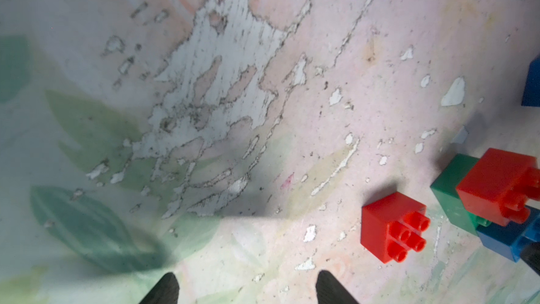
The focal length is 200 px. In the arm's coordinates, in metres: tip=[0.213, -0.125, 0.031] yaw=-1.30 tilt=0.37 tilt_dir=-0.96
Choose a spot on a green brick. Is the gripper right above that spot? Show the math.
Green brick: pixel (462, 219)
Where the gripper would land: (235, 245)
Offset right in the picture ~ 0.174 m
Offset up in the picture ~ -0.014 m (as if seen from straight overhead; perspective puts the point's pixel above the landing spot)
Picture right, in the arm's axes = (cos(yaw), sin(yaw)) = (cos(-1.30), sin(-1.30)) = (0.267, -0.964)
Picture up, in the arm's axes = (-sin(yaw), cos(yaw)) = (0.964, 0.267)
Move = offset right * picture right + offset up * picture up = 0.174 * (0.267, -0.964) + (-0.014) * (0.964, 0.267) = (0.033, -0.171) m
Goal = tip + move = (0.213, -0.125) + (0.033, -0.171) = (0.246, -0.296) m
Distance to move = sqrt(0.033**2 + (-0.171)**2) = 0.174 m
Lined up (within 0.02 m)? 0.174 >= 0.02, so no
